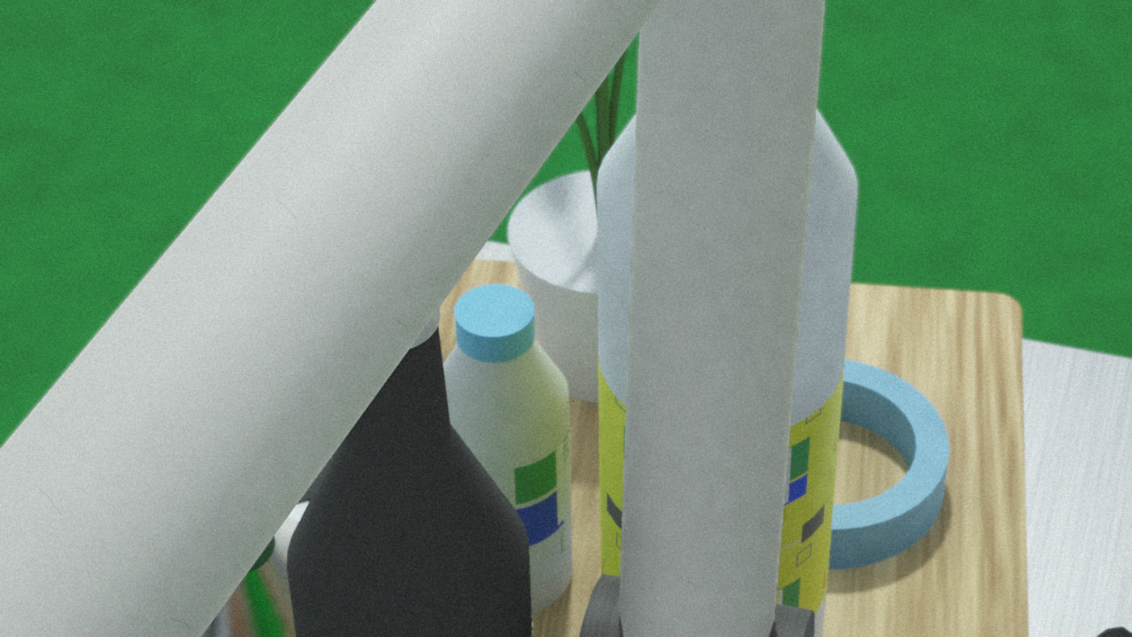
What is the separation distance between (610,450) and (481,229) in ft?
1.35

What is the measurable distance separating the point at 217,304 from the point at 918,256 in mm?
1872

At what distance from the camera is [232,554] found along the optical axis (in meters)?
0.43

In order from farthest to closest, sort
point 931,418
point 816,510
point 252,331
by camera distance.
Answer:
point 931,418 → point 816,510 → point 252,331

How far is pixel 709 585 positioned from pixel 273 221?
1.003 ft

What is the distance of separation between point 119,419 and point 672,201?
263 millimetres

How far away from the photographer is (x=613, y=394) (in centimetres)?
87.1

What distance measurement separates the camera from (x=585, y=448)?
107.1cm

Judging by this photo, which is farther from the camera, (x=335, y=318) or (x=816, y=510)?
(x=816, y=510)

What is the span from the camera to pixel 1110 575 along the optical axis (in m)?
1.01

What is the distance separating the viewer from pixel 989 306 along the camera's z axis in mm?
1136

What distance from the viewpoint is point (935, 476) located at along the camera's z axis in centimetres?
102.1

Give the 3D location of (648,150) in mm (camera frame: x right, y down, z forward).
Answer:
(22, -45, 659)

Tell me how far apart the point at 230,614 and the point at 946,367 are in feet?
1.24

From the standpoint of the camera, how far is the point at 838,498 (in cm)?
104.6

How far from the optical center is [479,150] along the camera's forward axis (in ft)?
1.58

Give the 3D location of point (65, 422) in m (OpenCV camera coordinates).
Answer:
(-0.086, 0.018, 0.424)

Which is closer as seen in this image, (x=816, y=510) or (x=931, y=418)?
(x=816, y=510)

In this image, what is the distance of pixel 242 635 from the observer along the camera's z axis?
87.9cm

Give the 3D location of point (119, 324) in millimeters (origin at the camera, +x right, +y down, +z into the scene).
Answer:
(-80, 1, 443)

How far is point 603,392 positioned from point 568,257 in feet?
0.58

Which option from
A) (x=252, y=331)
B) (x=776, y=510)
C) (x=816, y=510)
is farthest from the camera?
(x=816, y=510)

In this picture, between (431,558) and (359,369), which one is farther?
(431,558)
